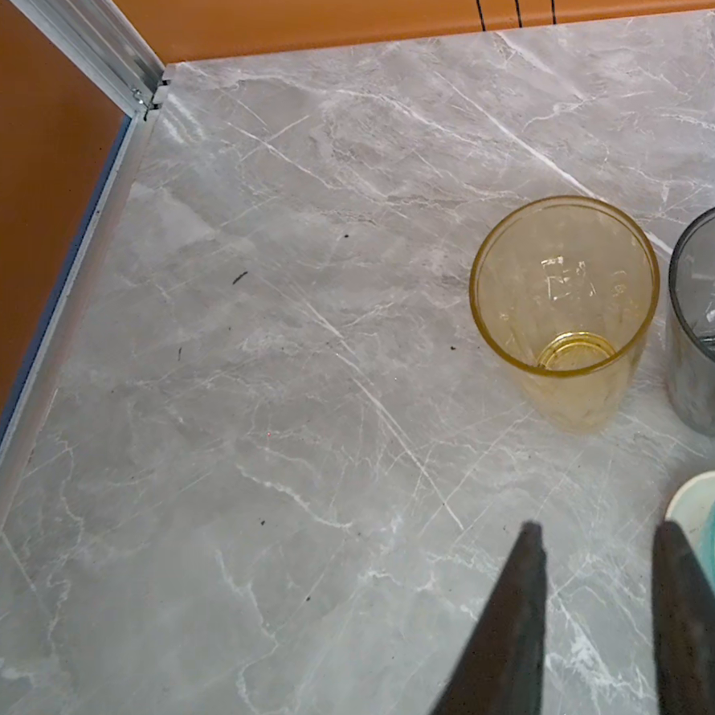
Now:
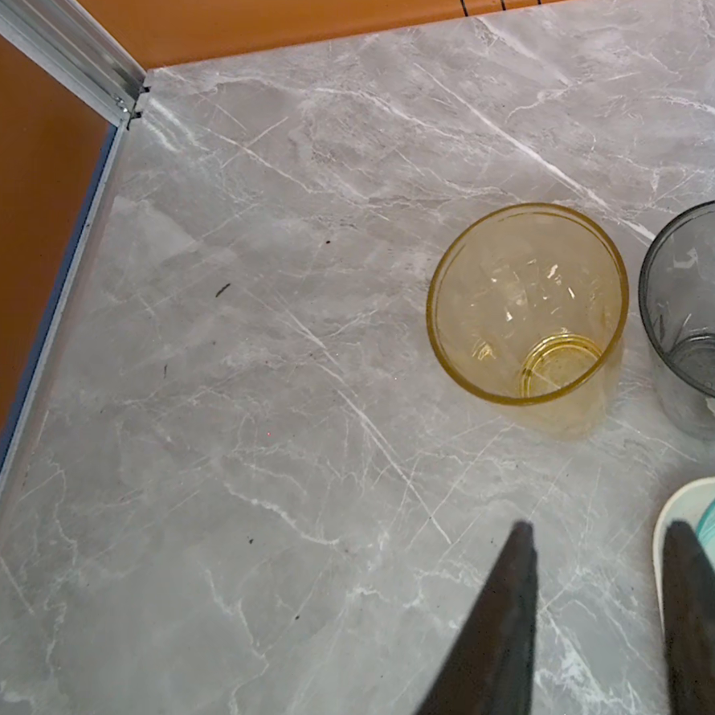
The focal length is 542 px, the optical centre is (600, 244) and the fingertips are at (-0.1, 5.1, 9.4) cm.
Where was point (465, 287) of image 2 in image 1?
[501, 272]
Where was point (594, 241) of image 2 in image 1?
[625, 233]
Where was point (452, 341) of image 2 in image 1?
[490, 320]
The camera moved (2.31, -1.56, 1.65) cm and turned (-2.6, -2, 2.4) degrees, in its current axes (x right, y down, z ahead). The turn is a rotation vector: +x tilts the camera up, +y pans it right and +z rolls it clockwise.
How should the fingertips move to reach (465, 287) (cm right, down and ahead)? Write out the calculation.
Same point in image 1: (501, 272)
Lens distortion: small
Without the rotation = (501, 272) rotated by (2.6, 2, -2.4) degrees = (521, 251)
Shift in x = 521 - 465 = 56 px
Pixels from centre = 521 - 600 = -79 px
Depth = (focal length * move right - pixels from centre * move ahead) / shift = (542 * 2.31 - (-79) * 1.65) / 56 = (1252.02 - (-130.35)) / 56 = 1382.37 / 56 = 24.7 cm
Right of the camera ≈ -6.1 cm
Down from the camera ≈ 1.8 cm
Offset = (right, down, depth) - fingertips = (-6.1, 1.8, 24.7) - (-0.1, 5.1, 9.4) = (-6.0, -3.3, 15.3) cm
Between the fingers? no
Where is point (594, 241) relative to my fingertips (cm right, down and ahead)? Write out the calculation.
Same point in image 1: (625, 233)
Lens distortion: small
Without the rotation = (625, 233) rotated by (2.6, 2, -2.4) degrees = (643, 207)
Shift in x = 643 - 594 = 49 px
Pixels from centre = 643 - 600 = 43 px
Depth = (focal length * move right - pixels from centre * move ahead) / shift = (542 * 2.31 - 43 * 1.65) / 49 = (1252.02 - 70.95) / 49 = 1181.07 / 49 = 24.1 cm
Right of the camera = (x - centre x) * depth / focal length = (594 - 600) * 24.1 / 542 = -0.3 cm
Down from the camera = (y - centre y) * depth / focal length = (241 - 244) * 24.1 / 542 = -0.1 cm
Offset = (right, down, depth) - fingertips = (-0.3, -0.1, 24.1) - (-0.1, 5.1, 9.4) = (-0.2, -5.2, 14.7) cm
Between the fingers? no
